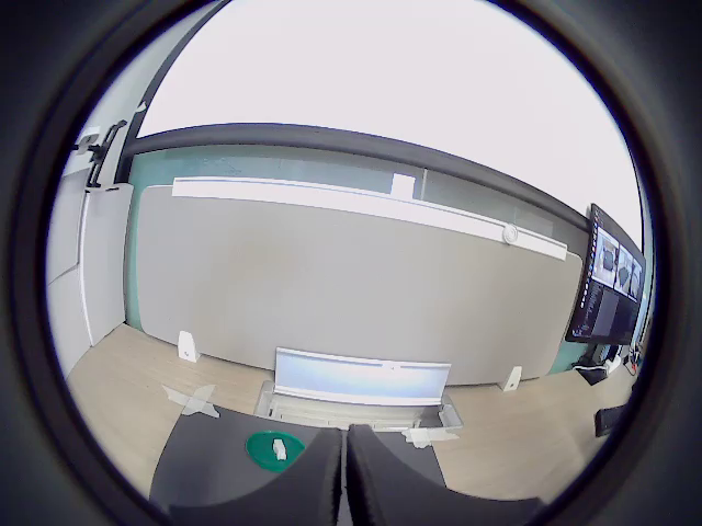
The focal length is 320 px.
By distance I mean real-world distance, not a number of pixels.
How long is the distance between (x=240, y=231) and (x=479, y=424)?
0.530 meters

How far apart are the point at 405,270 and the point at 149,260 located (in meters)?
0.481

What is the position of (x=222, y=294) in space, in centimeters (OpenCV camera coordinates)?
(-22.5, 3.8, 48.7)

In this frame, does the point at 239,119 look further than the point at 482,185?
No

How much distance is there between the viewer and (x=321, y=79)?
420 mm

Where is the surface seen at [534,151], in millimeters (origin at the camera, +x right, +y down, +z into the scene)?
(370, -247, 465)

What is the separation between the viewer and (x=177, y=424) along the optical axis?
0.312 m

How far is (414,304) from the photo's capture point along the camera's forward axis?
1.657 feet

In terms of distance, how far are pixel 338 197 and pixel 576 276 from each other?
562mm

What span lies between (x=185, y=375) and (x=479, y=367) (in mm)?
569

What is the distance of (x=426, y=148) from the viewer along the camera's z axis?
0.450 meters

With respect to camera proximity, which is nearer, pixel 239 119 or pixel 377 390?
pixel 239 119

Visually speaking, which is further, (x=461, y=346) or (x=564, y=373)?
(x=564, y=373)

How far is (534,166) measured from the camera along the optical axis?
0.472m

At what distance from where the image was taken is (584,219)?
499 mm

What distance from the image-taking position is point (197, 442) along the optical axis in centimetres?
29.7

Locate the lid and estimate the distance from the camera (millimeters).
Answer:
[261,444], 342 millimeters

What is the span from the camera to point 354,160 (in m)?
0.504
